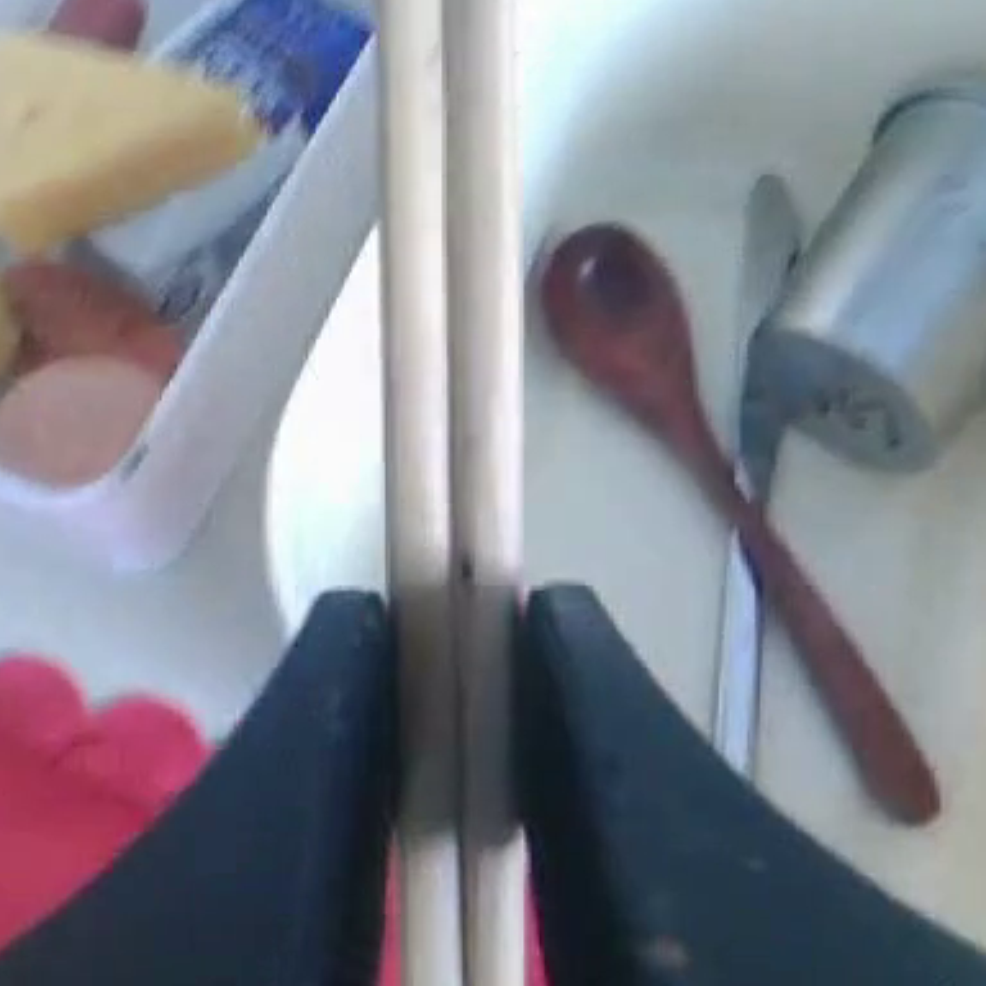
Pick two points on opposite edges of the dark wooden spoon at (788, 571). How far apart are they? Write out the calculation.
Real span ≈ 17.8 cm
Opposite edges: (567, 240), (939, 797)
Apparent span = sqrt((939 - 567)^2 + (797 - 240)^2) = 670 px
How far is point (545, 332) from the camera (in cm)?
38.1
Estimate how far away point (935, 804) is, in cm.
31.9
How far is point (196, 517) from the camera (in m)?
0.354
